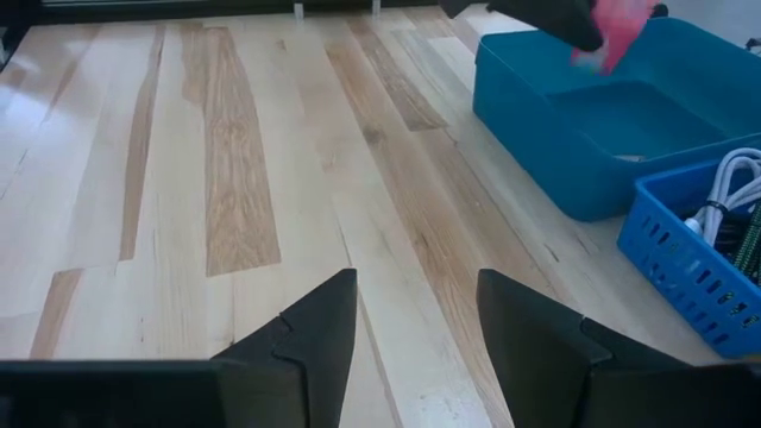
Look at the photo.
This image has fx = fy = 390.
offset to the blue bin at column 709, row 291, gripper frame: right by 174 mm, down by 59 mm and forward by 92 mm
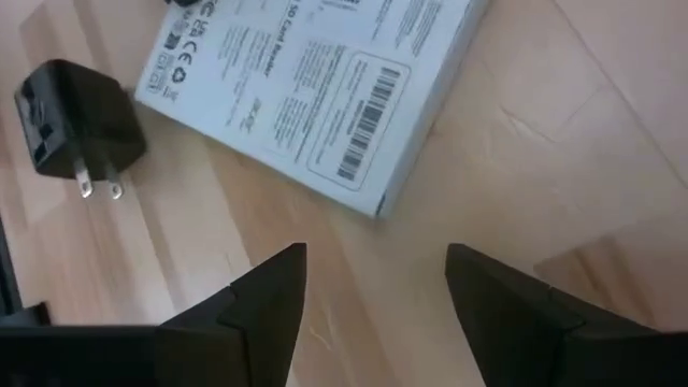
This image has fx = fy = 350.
offset to the metal prong at column 84, row 182, gripper frame: left by 120 mm, up by 11 mm and forward by 42 mm
